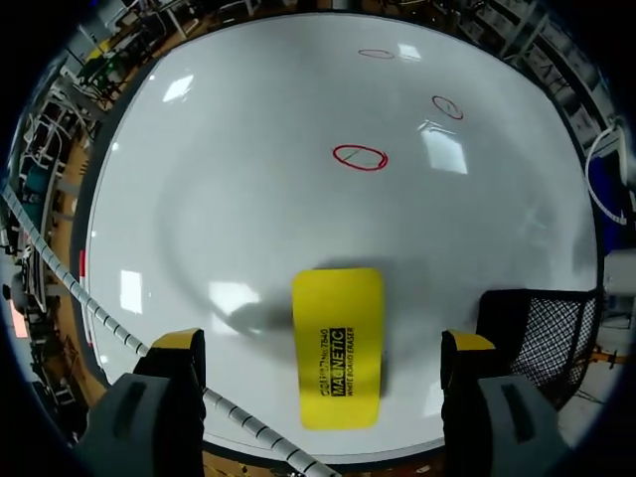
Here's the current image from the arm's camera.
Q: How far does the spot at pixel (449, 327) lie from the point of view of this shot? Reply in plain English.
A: Estimated at 12.7 centimeters.
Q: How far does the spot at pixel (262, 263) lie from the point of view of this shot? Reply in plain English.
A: Estimated at 13.7 centimeters.
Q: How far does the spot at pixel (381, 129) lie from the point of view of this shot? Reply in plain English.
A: Estimated at 14.8 centimeters.
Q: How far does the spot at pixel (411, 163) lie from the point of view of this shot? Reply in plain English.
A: Estimated at 14.3 centimeters.
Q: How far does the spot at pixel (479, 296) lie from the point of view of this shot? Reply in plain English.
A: Estimated at 12.9 centimeters.
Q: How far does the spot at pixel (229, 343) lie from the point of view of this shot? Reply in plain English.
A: Estimated at 13.0 centimeters.
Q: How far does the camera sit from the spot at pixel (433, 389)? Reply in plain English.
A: It's roughly 12.0 centimeters from the lens.
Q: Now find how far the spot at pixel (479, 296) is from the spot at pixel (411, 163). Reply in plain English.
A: 11.9 centimeters or so.
